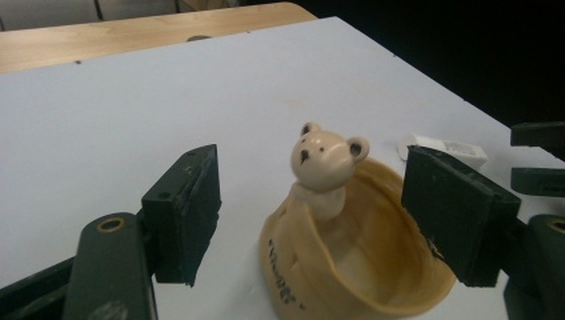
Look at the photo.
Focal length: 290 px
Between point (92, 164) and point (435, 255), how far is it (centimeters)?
About 21.3 cm.
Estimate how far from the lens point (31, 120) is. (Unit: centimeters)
About 20.8 cm.
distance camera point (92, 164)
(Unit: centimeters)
About 19.7 cm.
